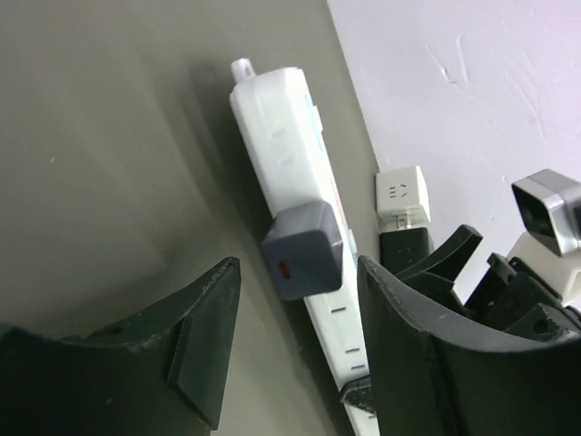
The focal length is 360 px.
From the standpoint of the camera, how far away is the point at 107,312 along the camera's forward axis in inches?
4.57

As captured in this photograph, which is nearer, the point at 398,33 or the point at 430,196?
the point at 398,33

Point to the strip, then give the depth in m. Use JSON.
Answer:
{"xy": [277, 136], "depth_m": 0.156}

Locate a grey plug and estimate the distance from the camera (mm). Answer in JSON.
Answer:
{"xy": [304, 250], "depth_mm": 139}

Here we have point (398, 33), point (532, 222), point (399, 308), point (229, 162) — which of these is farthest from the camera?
point (398, 33)

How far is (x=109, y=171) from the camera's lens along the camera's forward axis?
125 mm

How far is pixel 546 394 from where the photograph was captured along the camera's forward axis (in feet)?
0.13

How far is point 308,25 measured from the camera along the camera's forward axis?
1.107ft

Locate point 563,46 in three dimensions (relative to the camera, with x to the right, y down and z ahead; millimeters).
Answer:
(321, -206, 420)

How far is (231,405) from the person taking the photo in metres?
0.16

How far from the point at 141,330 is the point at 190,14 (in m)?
0.17

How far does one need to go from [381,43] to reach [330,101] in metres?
0.17

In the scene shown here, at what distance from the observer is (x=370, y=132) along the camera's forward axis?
541 mm

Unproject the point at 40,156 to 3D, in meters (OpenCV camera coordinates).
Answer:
(-0.076, -0.018, 0.105)

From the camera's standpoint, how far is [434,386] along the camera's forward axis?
6.4cm

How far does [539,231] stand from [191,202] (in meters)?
0.20

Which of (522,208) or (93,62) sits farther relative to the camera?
(522,208)

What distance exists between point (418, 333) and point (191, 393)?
0.05m

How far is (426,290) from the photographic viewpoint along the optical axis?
273 mm
